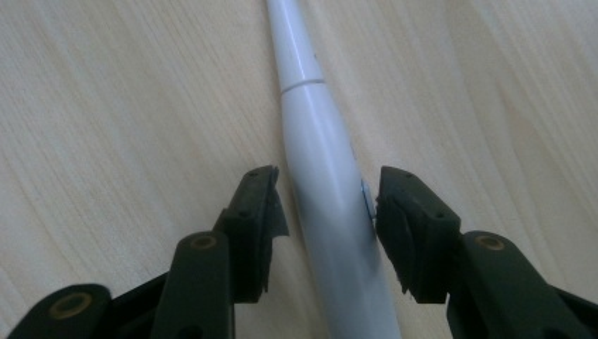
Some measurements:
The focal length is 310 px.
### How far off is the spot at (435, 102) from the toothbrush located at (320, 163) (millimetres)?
69mm

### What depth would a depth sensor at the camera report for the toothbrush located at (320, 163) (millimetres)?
87mm

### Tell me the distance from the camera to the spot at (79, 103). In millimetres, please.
115mm

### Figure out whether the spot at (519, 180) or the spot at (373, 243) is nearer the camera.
The spot at (373, 243)

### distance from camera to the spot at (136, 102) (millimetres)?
117mm

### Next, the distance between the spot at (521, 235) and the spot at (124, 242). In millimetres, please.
164mm

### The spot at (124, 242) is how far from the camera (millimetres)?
118mm

